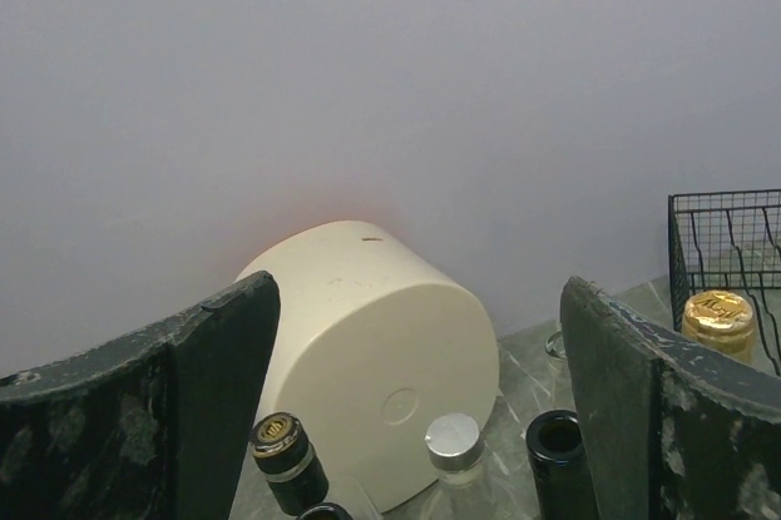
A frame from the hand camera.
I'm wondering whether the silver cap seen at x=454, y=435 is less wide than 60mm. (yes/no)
Yes.
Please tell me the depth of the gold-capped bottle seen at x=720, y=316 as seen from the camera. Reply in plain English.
From the look of it, the gold-capped bottle seen at x=720, y=316 is 230mm from the camera.
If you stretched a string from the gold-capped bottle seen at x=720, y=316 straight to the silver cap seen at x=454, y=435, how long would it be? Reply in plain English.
The segment joining the gold-capped bottle seen at x=720, y=316 and the silver cap seen at x=454, y=435 has a length of 164mm.
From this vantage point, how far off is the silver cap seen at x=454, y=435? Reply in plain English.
From the look of it, the silver cap seen at x=454, y=435 is 316mm from the camera.
